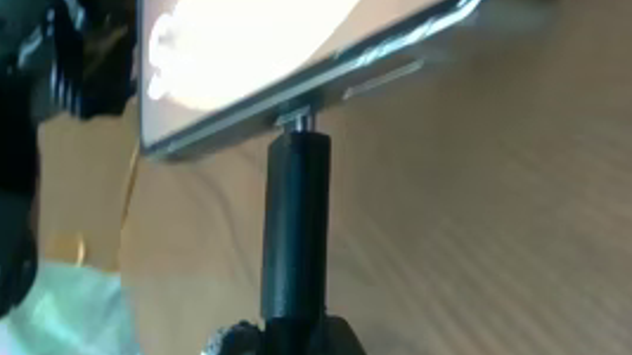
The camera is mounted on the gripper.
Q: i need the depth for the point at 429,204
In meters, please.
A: Roughly 0.326 meters
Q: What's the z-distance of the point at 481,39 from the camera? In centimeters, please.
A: Roughly 6.7 centimeters
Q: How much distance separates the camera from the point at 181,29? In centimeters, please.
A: Roughly 11.0 centimeters
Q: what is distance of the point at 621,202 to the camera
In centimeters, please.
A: Roughly 23.2 centimeters
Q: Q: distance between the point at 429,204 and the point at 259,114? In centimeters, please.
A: Roughly 23.9 centimeters
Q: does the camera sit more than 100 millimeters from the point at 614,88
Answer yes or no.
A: Yes
